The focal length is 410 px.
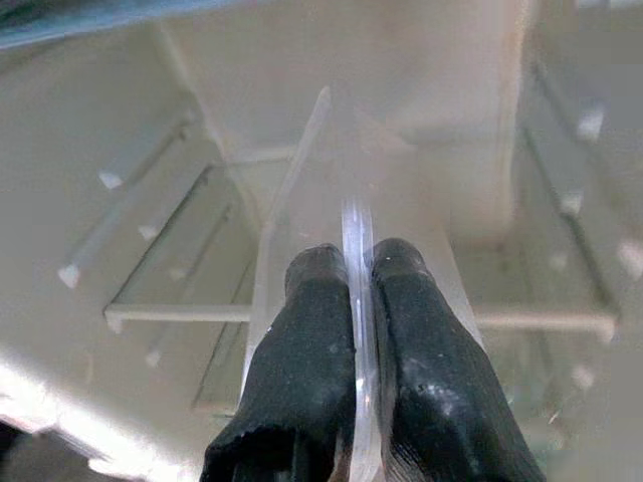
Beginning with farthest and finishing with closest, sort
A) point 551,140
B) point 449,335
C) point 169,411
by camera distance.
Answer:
1. point 169,411
2. point 551,140
3. point 449,335

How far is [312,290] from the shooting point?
0.232 feet

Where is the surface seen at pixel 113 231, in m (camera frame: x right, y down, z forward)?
(-0.181, -0.006, 0.355)

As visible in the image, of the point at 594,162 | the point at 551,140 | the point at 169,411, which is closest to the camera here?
the point at 594,162

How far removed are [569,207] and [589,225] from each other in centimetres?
3.4

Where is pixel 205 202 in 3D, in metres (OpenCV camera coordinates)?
(-0.134, -0.042, 0.476)

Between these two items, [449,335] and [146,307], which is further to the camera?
[146,307]

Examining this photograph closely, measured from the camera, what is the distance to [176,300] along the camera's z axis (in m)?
0.42

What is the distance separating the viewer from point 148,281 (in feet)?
1.27

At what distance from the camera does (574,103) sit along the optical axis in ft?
0.91

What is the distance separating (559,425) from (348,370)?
1.276 feet

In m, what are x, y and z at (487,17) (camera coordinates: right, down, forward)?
(0.144, -0.189, 0.346)

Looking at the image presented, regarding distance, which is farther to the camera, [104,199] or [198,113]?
[198,113]

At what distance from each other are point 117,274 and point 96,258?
25 mm

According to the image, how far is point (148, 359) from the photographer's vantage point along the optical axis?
1.282 feet

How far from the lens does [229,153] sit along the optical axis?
1.599 ft

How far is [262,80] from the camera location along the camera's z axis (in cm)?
41.3

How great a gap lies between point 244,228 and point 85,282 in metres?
0.24

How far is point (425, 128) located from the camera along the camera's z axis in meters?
0.41

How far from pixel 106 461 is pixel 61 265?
0.569 feet

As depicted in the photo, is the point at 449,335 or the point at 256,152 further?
the point at 256,152

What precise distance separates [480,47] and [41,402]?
45.4 centimetres

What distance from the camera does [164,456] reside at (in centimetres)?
40.6
